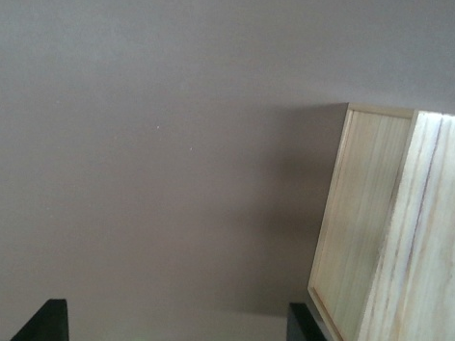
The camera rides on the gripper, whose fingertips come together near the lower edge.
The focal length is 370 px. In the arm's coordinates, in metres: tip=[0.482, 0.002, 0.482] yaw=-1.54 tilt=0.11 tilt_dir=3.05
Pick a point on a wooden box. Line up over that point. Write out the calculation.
Wooden box: at (431, 248)
Where the gripper would land: (199, 163)
Gap right in the picture ≈ 0.283 m
Gap up in the picture ≈ -0.077 m
Picture right, in the arm's axes = (cos(yaw), sin(yaw)) = (cos(-1.54), sin(-1.54)) = (0.031, -1.000)
Picture up, in the arm's axes = (-sin(yaw), cos(yaw)) = (1.000, 0.031)
Move = gap right × picture right + gap up × picture up = 0.283 × (0.031, -1.000) + (-0.077) × (1.000, 0.031) = (-0.068, -0.285) m
Goal = tip + move = (0.482, 0.002) + (-0.068, -0.285) = (0.414, -0.283) m
Distance to move = √((-0.068)² + (-0.285)²) = 0.293 m
Lined up to begin with (within 0.02 m)? 0.293 ≥ 0.02, so no
